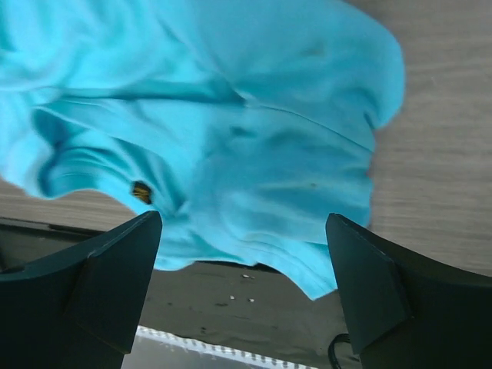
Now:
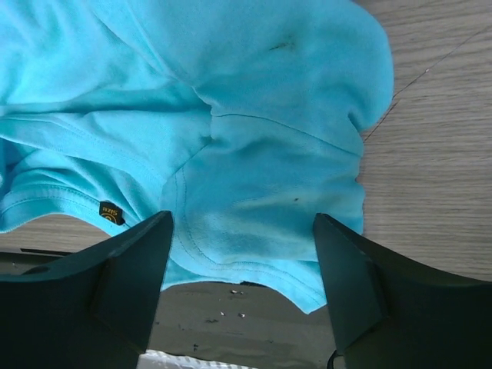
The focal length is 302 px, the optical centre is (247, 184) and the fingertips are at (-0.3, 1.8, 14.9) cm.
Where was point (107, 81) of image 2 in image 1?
[157, 72]
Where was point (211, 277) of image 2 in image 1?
[230, 255]
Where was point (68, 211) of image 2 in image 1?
[102, 189]
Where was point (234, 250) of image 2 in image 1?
[256, 227]
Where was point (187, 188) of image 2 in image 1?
[217, 172]
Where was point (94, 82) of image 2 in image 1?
[145, 73]
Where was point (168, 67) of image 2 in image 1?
[214, 63]
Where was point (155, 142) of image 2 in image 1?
[191, 129]
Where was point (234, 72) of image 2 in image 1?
[268, 71]
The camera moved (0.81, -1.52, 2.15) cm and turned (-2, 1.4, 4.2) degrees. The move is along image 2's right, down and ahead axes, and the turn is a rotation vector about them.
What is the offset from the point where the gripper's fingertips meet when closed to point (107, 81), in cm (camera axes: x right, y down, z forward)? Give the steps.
Same point in image 1: (157, 72)
Lens distortion: small
Without the rotation = (157, 72) rotated by (2, -1.4, -4.2) degrees = (139, 66)
Shift in x = 139 - 107 = 32 px
Pixels from centre = 139 - 247 = -108 px
Depth = (focal length * move right - pixels from centre * move ahead) / shift = (302 * 0.81 - (-108) * 2.15) / 32 = (244.62 - (-232.2)) / 32 = 476.82 / 32 = 14.9 cm
Right of the camera = (x - centre x) * depth / focal length = (107 - 247) * 14.9 / 302 = -6.9 cm
Down from the camera = (y - centre y) * depth / focal length = (81 - 184) * 14.9 / 302 = -5.1 cm
From the fingertips = (right, down, depth) - fingertips = (-6.9, -5.1, 14.9) - (-0.3, 1.8, 14.9) = (-6.6, -6.9, 0.0) cm
Is that point where the fingertips would close? no
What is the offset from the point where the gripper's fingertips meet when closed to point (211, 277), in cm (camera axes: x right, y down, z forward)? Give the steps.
Same point in image 1: (230, 255)
Lens distortion: small
Without the rotation = (230, 255) rotated by (2, -1.4, -4.2) degrees = (228, 245)
Shift in y = 245 - 277 = -32 px
Pixels from centre = 245 - 184 = 61 px
Depth = (focal length * move down - pixels from centre * move ahead) / shift = (302 * (-1.52) - 61 * 2.15) / (-32) = (-459.04 - 131.15) / (-32) = -590.19 / (-32) = 18.4 cm
Right of the camera = (x - centre x) * depth / focal length = (211 - 247) * 18.4 / 302 = -2.2 cm
Down from the camera = (y - centre y) * depth / focal length = (277 - 184) * 18.4 / 302 = 5.7 cm
From the fingertips = (right, down, depth) - fingertips = (-2.2, 5.7, 18.4) - (-0.3, 1.8, 14.9) = (-1.9, 3.9, 3.5) cm
Is that point where the fingertips would close? no
